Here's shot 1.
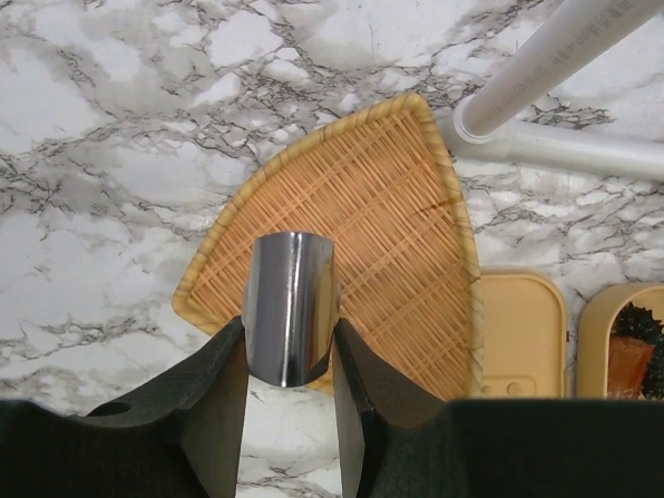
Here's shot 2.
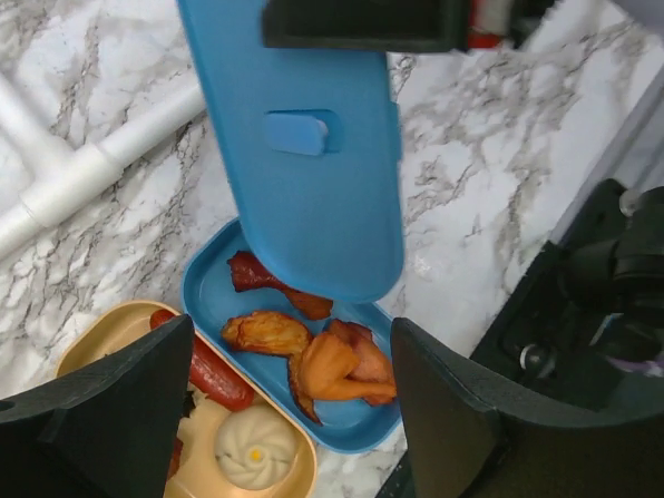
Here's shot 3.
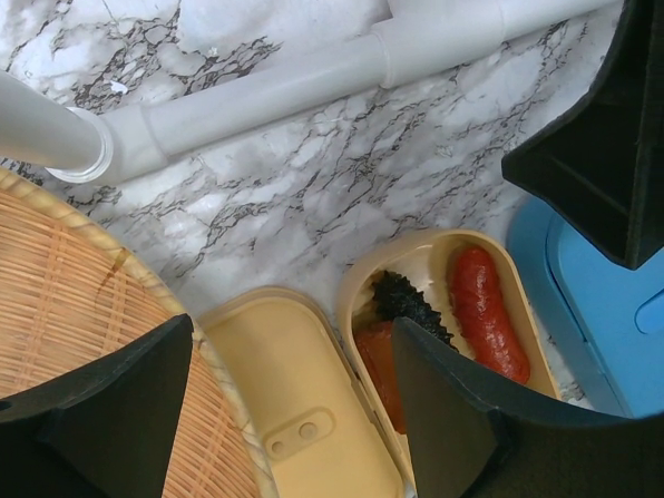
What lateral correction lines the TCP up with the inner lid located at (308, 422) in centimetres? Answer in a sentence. My estimate is 0.5 cm right.
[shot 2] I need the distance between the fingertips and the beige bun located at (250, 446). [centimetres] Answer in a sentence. It measures 18.7 cm.
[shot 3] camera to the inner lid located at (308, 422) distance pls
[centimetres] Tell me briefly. Roughly 27.2 cm from the viewpoint.
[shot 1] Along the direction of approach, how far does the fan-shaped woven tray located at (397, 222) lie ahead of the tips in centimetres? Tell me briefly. 16.2 cm or so.
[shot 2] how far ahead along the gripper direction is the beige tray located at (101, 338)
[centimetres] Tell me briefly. Roughly 8.5 cm.
